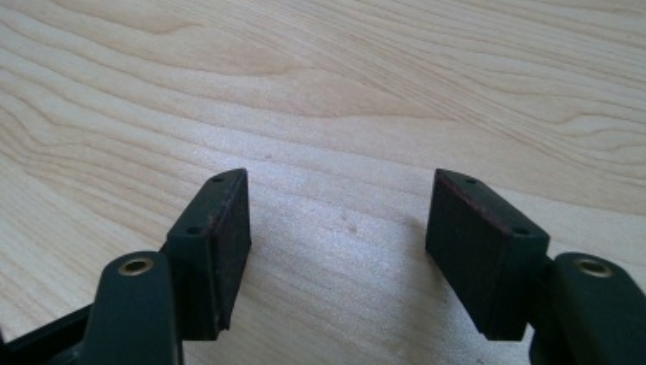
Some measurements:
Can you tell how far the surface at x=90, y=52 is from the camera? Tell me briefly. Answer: Maybe 142 millimeters.
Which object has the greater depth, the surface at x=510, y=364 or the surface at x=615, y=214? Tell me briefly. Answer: The surface at x=615, y=214.
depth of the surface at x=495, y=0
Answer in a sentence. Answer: I'd say 167 millimeters.
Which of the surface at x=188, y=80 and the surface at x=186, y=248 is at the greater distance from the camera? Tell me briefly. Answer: the surface at x=188, y=80
